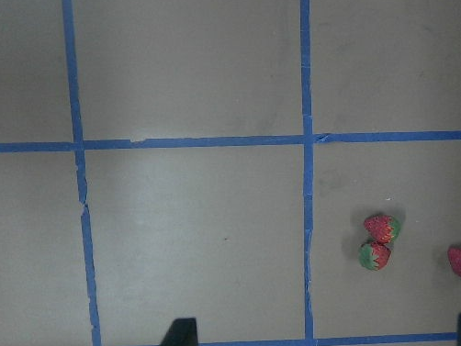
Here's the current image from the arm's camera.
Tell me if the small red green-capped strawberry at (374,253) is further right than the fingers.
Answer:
Yes.
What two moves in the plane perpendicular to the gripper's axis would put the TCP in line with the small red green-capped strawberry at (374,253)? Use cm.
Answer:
The gripper should go 7.2 cm right and 6.0 cm down.
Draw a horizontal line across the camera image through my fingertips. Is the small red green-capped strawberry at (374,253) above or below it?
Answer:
In the camera image, the small red green-capped strawberry at (374,253) is above the fingertips.
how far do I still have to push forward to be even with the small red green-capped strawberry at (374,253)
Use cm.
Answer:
29.2 cm in the pointing direction.
